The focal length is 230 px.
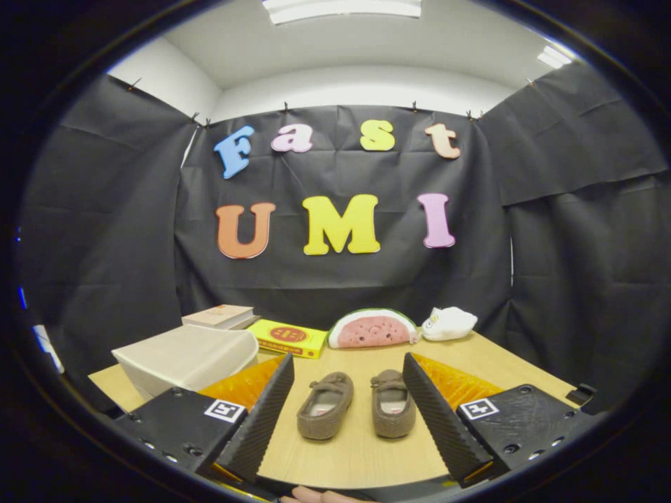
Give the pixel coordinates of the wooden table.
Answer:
(355, 457)

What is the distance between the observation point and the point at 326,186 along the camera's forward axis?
1065 millimetres

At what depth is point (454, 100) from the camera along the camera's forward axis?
1063mm

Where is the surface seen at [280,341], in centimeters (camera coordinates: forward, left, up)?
(63.6, 17.6, -32.0)

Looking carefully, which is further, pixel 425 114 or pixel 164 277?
pixel 425 114

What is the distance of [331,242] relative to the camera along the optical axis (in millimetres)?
1041

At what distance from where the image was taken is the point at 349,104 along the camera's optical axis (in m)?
1.137

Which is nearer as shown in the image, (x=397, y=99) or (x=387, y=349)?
(x=387, y=349)

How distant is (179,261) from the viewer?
3.403 feet

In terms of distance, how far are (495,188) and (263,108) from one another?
1600mm

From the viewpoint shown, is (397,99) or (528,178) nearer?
(528,178)

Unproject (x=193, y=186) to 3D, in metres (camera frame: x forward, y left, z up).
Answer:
(1.121, 0.874, 0.451)

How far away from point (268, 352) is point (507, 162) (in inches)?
58.42

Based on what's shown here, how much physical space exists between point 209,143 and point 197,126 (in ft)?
1.074

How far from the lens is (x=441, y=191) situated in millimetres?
1008

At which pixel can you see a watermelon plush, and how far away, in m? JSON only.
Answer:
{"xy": [372, 330], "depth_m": 0.681}

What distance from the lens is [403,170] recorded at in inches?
41.17

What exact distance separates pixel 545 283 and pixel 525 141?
2.683 feet

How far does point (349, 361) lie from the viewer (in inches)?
23.64
